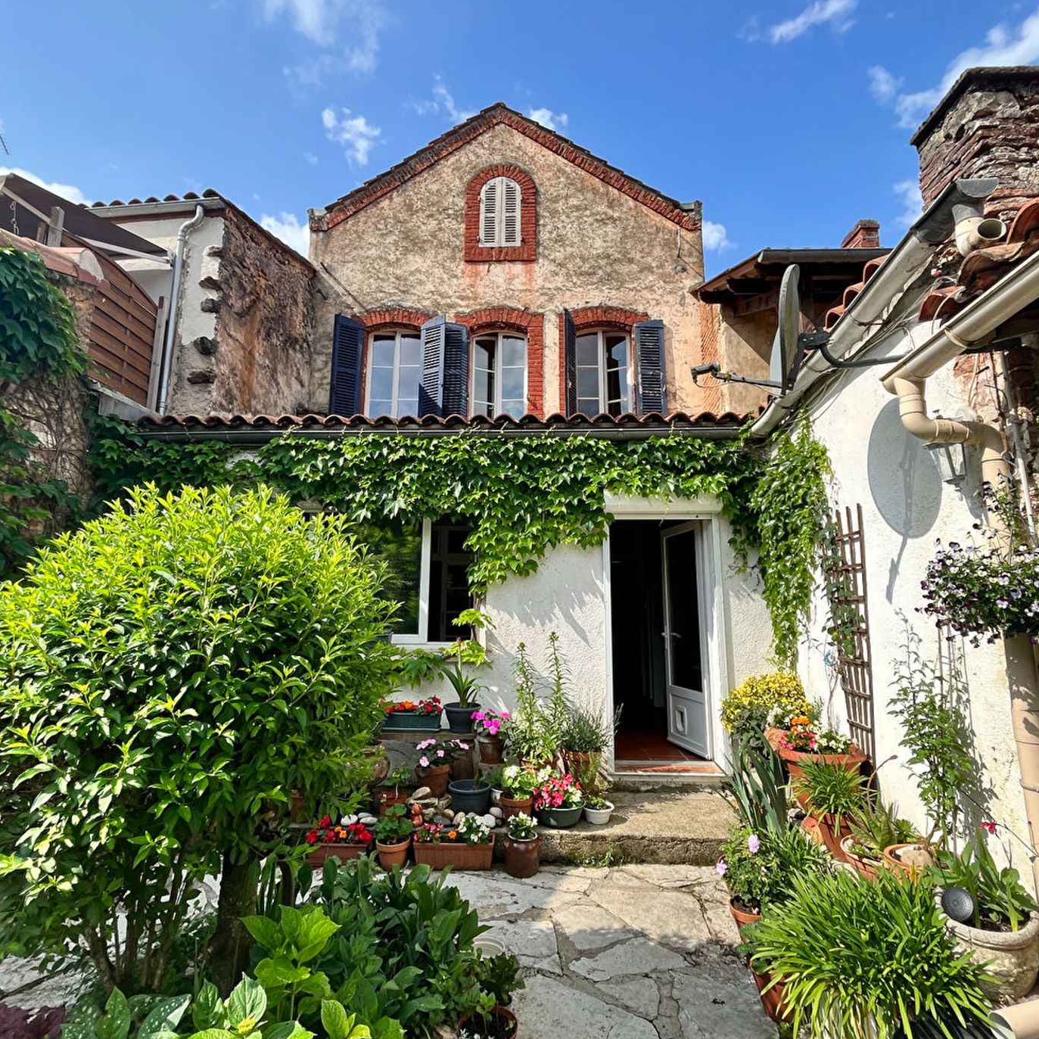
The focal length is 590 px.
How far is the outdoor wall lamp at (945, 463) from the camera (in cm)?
356.8
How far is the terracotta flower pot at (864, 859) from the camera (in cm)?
359.0
